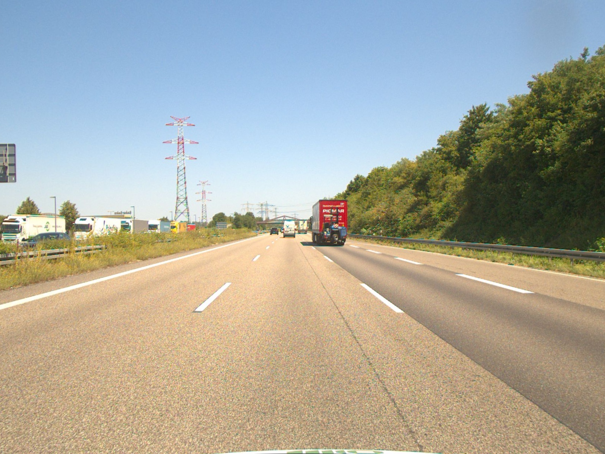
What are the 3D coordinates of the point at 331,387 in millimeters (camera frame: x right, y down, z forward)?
(281, 1484, 5924)

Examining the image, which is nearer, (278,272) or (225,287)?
(225,287)

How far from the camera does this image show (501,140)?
39.3 metres

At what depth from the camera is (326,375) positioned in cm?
636

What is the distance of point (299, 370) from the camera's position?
261 inches

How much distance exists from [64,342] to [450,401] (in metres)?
5.19

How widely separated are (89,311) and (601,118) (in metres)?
25.7

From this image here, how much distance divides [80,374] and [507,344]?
535 cm

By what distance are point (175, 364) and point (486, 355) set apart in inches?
146

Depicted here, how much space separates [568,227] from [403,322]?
25436mm

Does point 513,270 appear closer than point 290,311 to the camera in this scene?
No

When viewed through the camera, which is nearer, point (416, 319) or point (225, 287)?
point (416, 319)

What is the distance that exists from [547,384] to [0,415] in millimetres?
5000

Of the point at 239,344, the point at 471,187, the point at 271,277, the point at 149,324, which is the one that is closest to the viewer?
the point at 239,344

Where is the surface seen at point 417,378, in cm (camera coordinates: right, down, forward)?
(117, 147, 620)

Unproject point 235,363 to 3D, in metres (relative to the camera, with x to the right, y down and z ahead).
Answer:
(-0.77, 1.49, 7.04)

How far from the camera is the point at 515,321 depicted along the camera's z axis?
10112 mm

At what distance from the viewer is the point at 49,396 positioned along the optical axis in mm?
5470

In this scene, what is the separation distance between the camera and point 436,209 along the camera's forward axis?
185ft

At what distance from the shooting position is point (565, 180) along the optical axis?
114 ft

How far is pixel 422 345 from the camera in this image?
8.04 m

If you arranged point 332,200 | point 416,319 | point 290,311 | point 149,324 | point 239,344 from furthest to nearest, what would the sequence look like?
point 332,200
point 290,311
point 416,319
point 149,324
point 239,344

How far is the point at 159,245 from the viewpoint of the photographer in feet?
118
